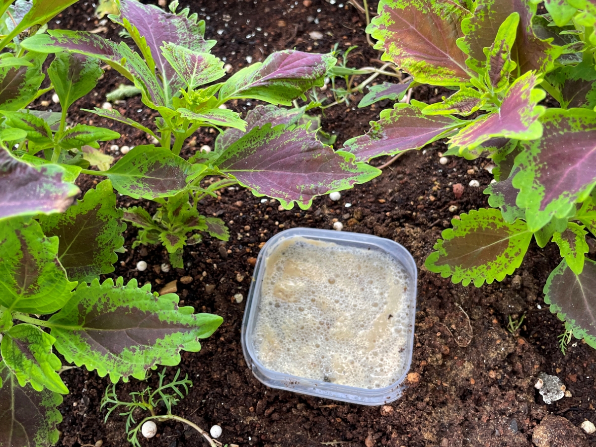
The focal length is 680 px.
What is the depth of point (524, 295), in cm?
42.2
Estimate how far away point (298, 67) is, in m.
0.337
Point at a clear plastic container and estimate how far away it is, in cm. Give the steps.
Location: (323, 385)
Opposite edges: (310, 394), (350, 232)
Apparent size = √((350 − 310)² + (394 − 232)²) = 167 px
Physical size ≈ 10.3 cm
Distance = focal length × physical size ÷ apparent size = 680 × 10.3 ÷ 167 = 41.9 cm
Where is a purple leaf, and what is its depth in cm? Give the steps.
Location: (291, 166)
Opposite edges: (220, 155), (375, 176)
Apparent size = √((375 − 220)² + (176 − 155)²) = 156 px
Physical size ≈ 7.5 cm
Distance = focal length × physical size ÷ apparent size = 680 × 7.5 ÷ 156 = 32.7 cm
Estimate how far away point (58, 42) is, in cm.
30.5
